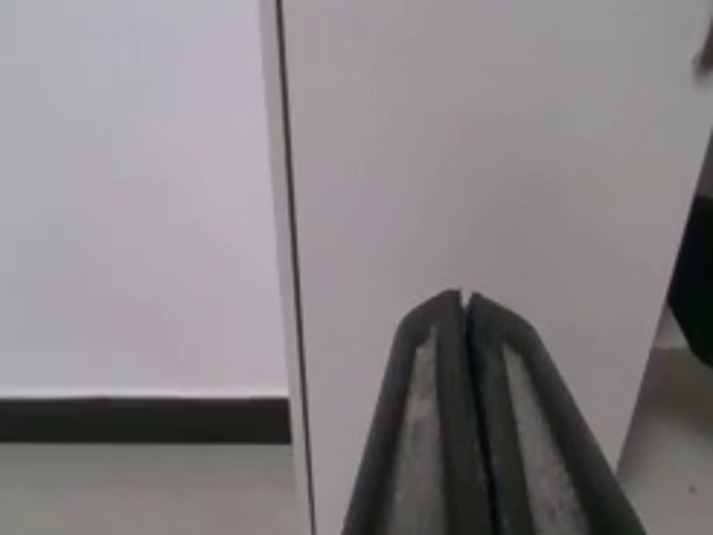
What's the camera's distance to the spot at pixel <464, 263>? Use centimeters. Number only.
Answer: 59.8
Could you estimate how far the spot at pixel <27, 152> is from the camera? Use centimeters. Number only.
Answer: 87.3
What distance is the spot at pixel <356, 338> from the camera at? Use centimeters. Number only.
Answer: 63.3
